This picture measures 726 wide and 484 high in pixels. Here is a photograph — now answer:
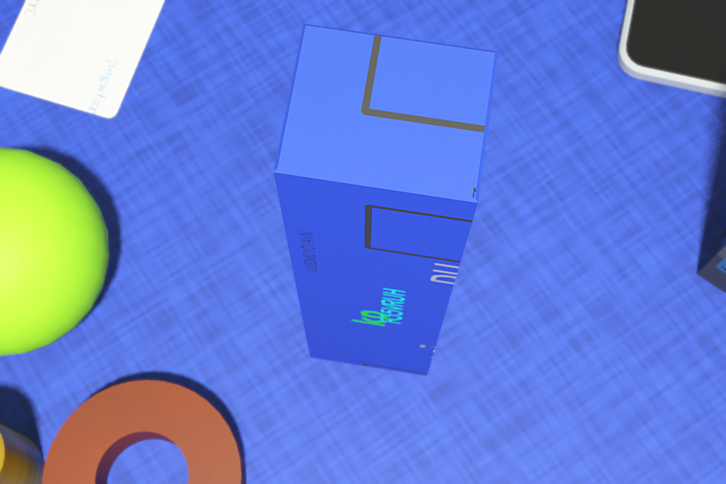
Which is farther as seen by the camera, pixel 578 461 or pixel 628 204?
pixel 628 204

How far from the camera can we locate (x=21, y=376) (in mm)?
409

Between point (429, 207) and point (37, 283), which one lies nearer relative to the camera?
point (429, 207)

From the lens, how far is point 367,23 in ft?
1.495

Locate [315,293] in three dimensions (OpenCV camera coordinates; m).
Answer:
(-0.014, 0.015, 0.324)

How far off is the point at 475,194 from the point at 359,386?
7.39 inches

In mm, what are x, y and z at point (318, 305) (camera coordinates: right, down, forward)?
(-13, 19, 336)

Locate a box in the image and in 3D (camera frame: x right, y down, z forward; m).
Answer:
(380, 188), at (0.004, -0.011, 0.235)

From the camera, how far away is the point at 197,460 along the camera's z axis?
38.1 cm

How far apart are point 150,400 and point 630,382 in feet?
0.572

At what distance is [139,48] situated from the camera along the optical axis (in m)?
0.451

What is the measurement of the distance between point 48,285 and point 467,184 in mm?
182

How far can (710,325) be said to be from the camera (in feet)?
1.365

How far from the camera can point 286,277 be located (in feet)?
1.383

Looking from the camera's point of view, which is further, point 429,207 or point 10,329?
point 10,329

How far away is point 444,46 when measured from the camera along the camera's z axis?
0.802 ft

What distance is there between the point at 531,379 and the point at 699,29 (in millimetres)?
159

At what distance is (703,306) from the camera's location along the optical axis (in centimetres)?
41.8
